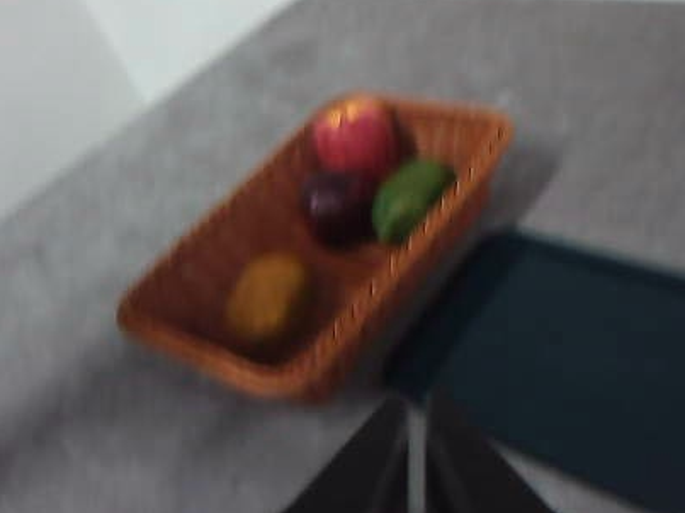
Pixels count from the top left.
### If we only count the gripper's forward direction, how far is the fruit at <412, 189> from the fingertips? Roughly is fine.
Around 43 cm to go.

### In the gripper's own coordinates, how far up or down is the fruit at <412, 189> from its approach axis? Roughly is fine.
Move 10 cm down.

